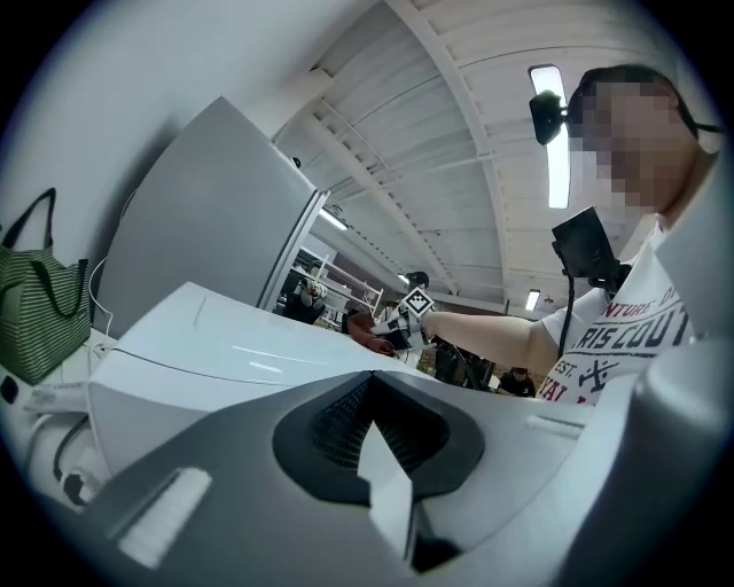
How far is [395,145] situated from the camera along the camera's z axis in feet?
5.258

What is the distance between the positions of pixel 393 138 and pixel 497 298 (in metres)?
4.264

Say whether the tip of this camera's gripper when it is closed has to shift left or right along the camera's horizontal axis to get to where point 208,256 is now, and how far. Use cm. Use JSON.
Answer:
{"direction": "left", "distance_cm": 47.9}

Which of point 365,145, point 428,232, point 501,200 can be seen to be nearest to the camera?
point 501,200

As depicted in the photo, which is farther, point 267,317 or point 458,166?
point 458,166

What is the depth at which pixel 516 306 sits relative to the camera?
3623 millimetres

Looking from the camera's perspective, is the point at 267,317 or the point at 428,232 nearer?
the point at 267,317

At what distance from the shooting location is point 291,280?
2.352 m

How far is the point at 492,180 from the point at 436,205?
0.997 metres

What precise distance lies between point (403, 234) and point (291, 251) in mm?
3074

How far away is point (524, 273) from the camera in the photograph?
267.9 cm

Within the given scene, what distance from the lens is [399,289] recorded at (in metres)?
4.537

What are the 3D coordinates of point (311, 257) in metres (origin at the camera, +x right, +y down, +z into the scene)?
(-1.210, -0.708, 3.586)

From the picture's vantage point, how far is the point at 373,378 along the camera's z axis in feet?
0.328

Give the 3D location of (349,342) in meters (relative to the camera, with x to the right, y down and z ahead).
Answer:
(-0.048, 0.135, 0.437)

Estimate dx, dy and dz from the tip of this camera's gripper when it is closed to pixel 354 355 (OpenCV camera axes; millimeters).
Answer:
(-32, 71, 204)

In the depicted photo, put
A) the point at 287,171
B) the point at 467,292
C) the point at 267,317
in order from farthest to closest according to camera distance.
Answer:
the point at 467,292 > the point at 287,171 > the point at 267,317

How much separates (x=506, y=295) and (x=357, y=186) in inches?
158.21

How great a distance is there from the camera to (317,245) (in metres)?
4.261

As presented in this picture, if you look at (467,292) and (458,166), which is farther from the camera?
(467,292)

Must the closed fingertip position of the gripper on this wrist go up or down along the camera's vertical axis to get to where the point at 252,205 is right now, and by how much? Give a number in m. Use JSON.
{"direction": "up", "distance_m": 0.330}

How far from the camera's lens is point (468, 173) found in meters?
1.579

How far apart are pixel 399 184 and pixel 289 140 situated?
1.706m

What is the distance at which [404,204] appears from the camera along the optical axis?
254.3 cm

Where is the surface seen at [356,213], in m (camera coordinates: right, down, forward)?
(-0.230, -1.510, 3.246)

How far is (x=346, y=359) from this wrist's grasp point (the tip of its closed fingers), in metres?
0.174

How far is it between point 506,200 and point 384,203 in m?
1.666
